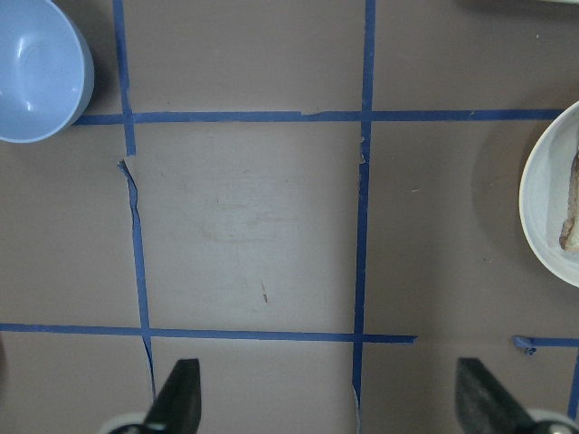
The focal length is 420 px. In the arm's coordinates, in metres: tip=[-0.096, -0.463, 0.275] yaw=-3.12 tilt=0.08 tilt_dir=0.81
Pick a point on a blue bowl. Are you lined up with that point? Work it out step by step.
Blue bowl: pixel (47, 70)
Where the gripper would land: (321, 226)
Offset right in the picture ~ -0.268 m
Offset up in the picture ~ 0.164 m
Picture right, in the arm's axes = (cos(yaw), sin(yaw)) = (cos(-3.12), sin(-3.12)) = (-1.000, -0.022)
Picture up, in the arm's axes = (-sin(yaw), cos(yaw)) = (0.022, -1.000)
Move = offset right * picture right + offset up * picture up = -0.268 * (-1.000, -0.022) + 0.164 * (0.022, -1.000) = (0.272, -0.158) m
Target = tip + move = (-0.096, -0.463) + (0.272, -0.158) = (0.176, -0.621) m
Distance to move = sqrt(0.272**2 + (-0.158)**2) = 0.315 m
Lined up (within 0.02 m)? 0.315 >= 0.02, so no
